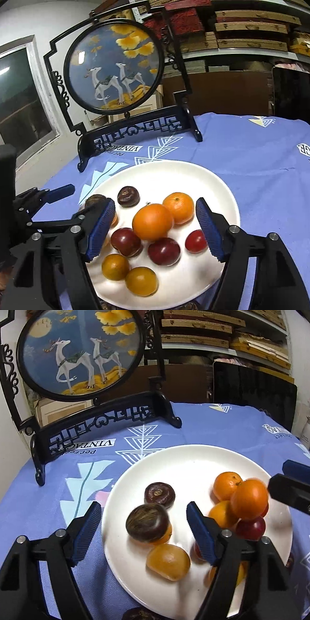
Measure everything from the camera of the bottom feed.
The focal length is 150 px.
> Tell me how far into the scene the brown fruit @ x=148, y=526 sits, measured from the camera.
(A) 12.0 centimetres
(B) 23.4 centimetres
A
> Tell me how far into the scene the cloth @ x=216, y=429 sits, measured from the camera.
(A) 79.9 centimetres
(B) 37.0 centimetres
B
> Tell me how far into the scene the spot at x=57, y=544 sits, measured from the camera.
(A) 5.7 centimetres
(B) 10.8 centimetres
A
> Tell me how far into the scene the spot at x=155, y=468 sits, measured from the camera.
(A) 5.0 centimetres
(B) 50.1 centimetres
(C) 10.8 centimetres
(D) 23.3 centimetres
D
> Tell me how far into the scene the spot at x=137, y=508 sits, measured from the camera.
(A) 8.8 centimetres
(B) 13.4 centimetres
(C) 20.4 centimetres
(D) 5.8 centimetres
B
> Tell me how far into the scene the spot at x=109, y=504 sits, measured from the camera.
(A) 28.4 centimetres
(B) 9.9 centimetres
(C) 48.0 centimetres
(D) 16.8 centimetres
D
